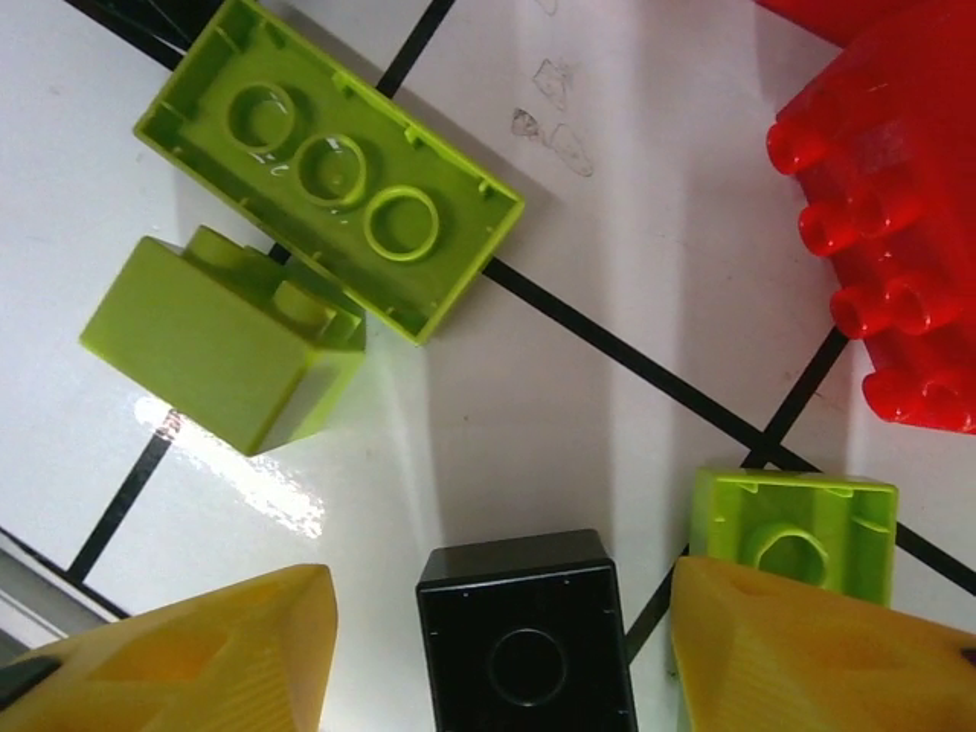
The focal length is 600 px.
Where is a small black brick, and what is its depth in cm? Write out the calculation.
Pixel: (526, 641)
Endpoints: (427, 654), (621, 628)
Span in pixels = √((621 − 427)² + (654 − 628)²) = 196 px
Real span ≈ 3.2 cm
Distance = focal length × real span / span in pixels = 600 × 3.2 / 196 = 9.8 cm
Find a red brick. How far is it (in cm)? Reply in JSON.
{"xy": [892, 275], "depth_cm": 9.7}
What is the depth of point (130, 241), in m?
0.119
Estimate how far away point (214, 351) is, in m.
0.087
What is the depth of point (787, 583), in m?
0.079
